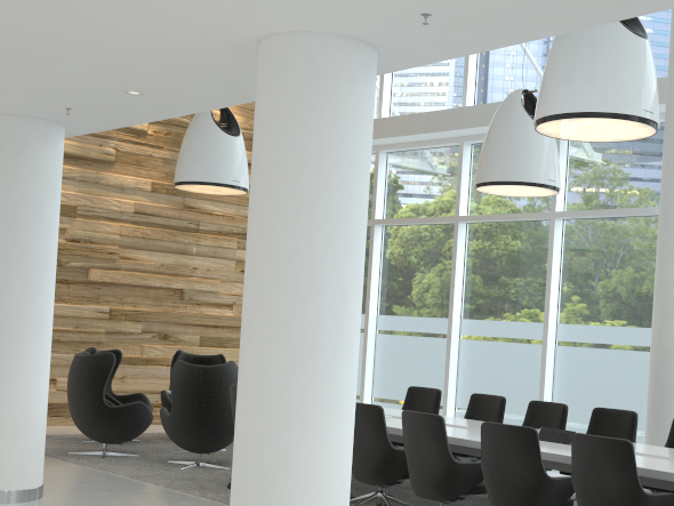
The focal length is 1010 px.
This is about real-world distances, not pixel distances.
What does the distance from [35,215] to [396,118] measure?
703 cm

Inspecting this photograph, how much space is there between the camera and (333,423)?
5.32 metres

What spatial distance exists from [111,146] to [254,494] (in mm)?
9926

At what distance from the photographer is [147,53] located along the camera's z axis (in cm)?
609

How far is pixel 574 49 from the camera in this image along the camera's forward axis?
699 centimetres

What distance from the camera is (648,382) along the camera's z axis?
10.8m

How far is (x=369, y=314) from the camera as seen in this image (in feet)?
48.8

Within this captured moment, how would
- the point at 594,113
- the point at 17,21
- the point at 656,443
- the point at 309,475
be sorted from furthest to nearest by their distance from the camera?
the point at 656,443 > the point at 594,113 > the point at 17,21 > the point at 309,475

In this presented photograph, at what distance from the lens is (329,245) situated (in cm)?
535

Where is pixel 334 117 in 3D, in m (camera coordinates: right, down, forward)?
(-0.01, -0.71, 5.39)

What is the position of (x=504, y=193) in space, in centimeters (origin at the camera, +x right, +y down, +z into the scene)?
(176, -62, 1066)

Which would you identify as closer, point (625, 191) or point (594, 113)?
point (594, 113)

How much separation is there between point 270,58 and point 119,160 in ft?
30.8

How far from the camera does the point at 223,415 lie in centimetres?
1041

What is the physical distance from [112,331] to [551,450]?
8.35 meters

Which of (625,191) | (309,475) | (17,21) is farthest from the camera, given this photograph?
(625,191)

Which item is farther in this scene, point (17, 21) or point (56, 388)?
point (56, 388)

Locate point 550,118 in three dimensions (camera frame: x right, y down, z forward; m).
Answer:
(1.47, -0.93, 7.03)

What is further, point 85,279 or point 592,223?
point 85,279

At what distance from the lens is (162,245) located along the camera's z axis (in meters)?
14.9

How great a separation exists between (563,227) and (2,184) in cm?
714

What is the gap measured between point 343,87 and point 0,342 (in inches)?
164

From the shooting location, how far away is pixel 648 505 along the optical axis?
20.7 feet
